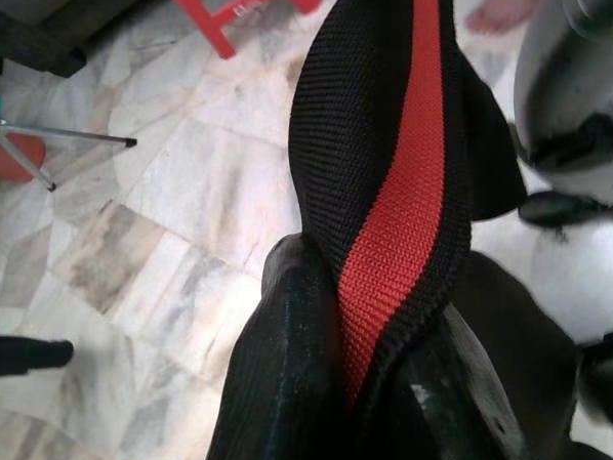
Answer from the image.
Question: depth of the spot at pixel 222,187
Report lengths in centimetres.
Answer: 109.3cm

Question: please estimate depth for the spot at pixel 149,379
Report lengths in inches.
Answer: 41.4in

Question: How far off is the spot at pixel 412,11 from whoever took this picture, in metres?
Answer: 0.083m

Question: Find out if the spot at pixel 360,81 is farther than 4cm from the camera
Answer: yep

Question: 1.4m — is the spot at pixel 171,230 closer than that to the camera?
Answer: yep

